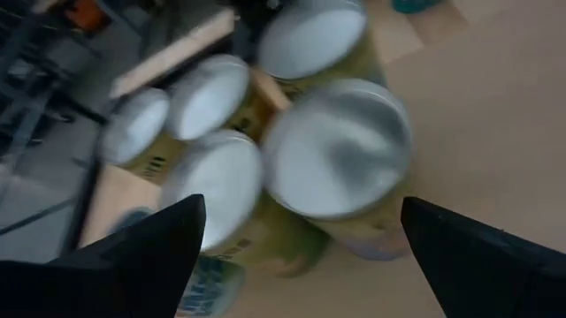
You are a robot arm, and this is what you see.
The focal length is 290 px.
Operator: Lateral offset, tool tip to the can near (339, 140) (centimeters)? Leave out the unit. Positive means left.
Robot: -1.3
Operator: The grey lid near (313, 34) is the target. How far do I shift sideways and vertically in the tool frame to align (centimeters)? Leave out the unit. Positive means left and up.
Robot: (-0.6, 6.8)
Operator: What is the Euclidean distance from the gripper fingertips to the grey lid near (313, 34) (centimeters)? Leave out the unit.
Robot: 10.7
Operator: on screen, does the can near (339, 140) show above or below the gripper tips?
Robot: above
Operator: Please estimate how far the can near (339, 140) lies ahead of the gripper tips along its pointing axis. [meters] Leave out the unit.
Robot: 0.021
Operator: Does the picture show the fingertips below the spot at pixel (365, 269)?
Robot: no
